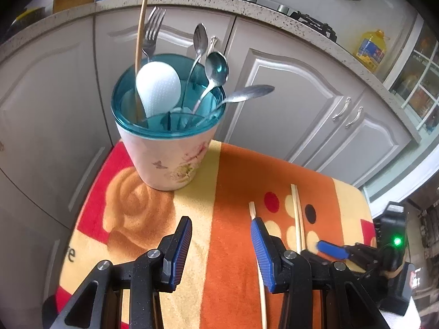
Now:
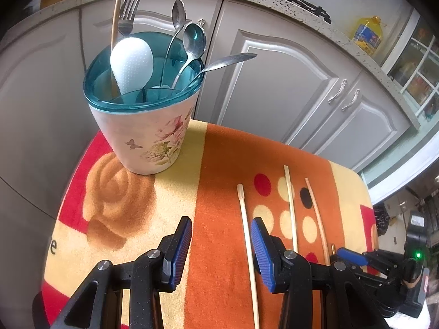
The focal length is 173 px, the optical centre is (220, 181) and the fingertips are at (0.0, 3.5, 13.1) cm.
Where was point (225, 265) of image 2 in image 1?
[238, 275]
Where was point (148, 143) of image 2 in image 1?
[174, 165]
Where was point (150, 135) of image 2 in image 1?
[176, 158]
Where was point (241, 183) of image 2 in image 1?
[252, 201]
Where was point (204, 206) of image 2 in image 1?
[220, 222]
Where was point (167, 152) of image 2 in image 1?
[188, 172]
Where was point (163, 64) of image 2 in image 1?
[185, 87]
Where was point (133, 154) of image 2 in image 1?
[157, 173]
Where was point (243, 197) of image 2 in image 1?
[254, 213]
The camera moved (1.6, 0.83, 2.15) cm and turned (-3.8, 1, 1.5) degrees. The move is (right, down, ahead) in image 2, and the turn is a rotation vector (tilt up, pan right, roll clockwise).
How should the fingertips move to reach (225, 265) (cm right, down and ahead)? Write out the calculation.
Same point in image 1: (238, 275)
Lens distortion: too large to triangulate
Depth: about 17.7 cm
Right of the camera: about 0.6 cm
Down from the camera: about 9.5 cm
From the fingertips = (right, down, depth) - fingertips = (0.6, 9.5, 17.7) - (0.0, 3.5, 13.1) = (0.6, 6.0, 4.6) cm
Between the fingers? no
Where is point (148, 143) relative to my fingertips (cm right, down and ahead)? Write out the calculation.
Same point in image 1: (174, 165)
Lens distortion: too large to triangulate
Depth: about 14.8 cm
Right of the camera: about -6.7 cm
Down from the camera: about -3.4 cm
From the fingertips = (right, down, depth) - fingertips = (-6.7, -3.4, 14.8) - (0.0, 3.5, 13.1) = (-6.7, -6.9, 1.7) cm
Between the fingers? no
